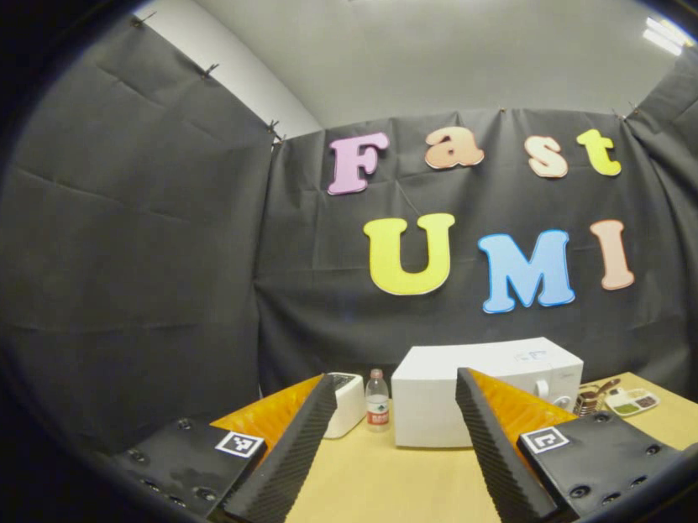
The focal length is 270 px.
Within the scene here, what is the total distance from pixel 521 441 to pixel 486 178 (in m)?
1.15

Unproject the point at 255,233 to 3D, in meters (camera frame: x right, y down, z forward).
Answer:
(-0.442, -0.142, 1.205)

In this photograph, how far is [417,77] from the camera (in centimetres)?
194.4

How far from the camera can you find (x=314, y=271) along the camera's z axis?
3.635 ft

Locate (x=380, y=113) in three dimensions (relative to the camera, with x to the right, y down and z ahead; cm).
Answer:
(28.8, -184.8, 253.6)

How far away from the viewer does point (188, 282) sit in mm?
860

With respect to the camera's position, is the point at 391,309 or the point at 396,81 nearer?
the point at 391,309

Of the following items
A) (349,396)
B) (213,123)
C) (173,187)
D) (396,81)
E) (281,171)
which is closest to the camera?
(349,396)

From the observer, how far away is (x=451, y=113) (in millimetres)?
1124

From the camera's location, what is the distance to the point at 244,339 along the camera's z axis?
103.3cm

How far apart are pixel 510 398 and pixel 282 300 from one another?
3.563ft

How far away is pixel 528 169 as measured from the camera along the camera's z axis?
0.91 metres

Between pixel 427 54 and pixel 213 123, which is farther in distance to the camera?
pixel 427 54

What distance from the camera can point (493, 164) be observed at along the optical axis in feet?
3.19

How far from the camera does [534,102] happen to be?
1.74 metres

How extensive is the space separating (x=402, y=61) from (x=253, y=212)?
82.47 inches

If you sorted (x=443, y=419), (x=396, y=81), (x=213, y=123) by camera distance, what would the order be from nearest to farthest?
(x=443, y=419) → (x=213, y=123) → (x=396, y=81)

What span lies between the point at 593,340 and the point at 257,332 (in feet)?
4.57

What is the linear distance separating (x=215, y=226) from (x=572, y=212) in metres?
1.48

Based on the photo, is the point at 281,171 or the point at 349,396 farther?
the point at 281,171

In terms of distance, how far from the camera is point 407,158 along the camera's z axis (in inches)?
44.86

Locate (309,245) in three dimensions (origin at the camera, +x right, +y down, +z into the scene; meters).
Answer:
(-0.173, -0.077, 1.154)

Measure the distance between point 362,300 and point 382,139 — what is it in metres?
0.89
